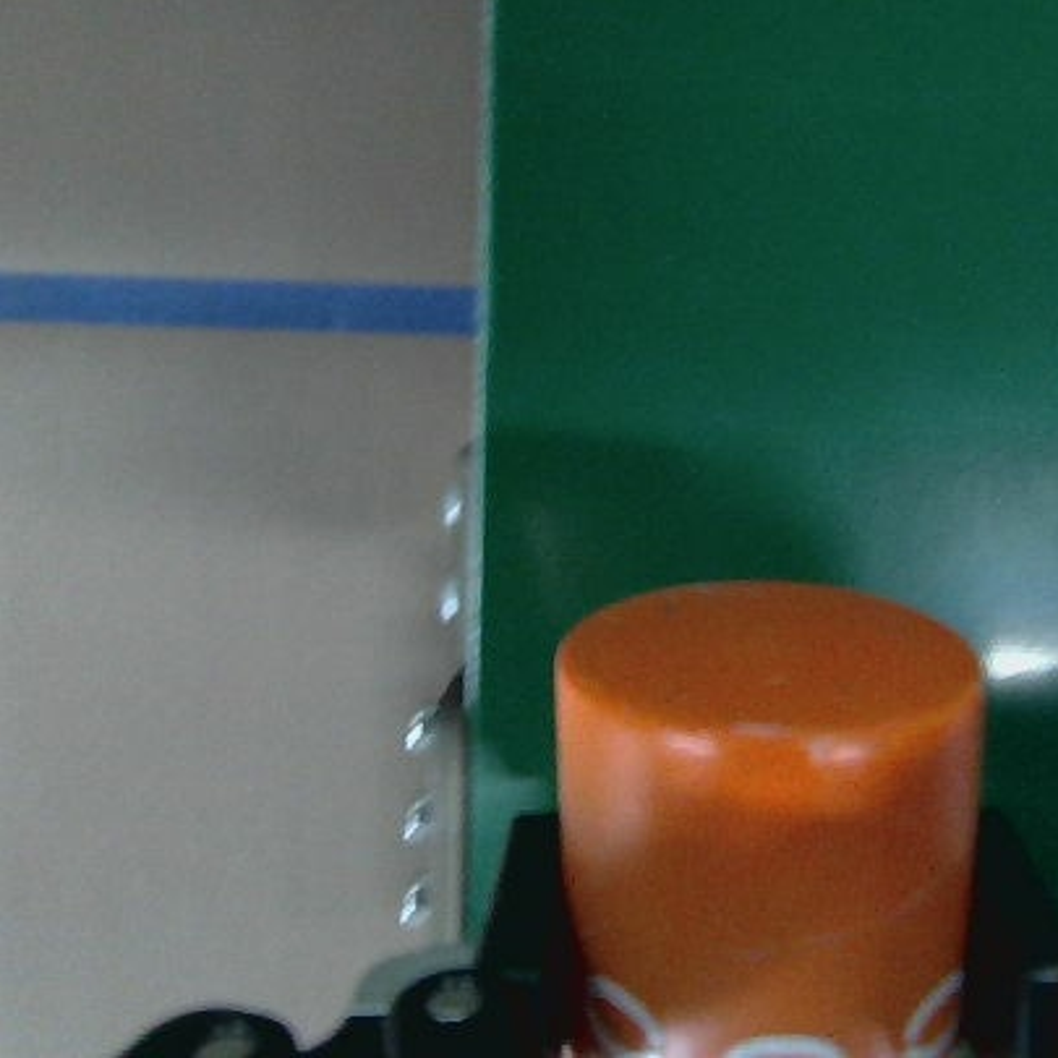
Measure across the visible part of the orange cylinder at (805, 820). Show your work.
True size ≈ 4.4 cm
Edge pixels: (562, 820), (975, 820)
Apparent size = 975 − 562 = 413 px
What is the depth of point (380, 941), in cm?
26.3
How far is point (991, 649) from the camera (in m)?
0.187
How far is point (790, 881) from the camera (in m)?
0.117
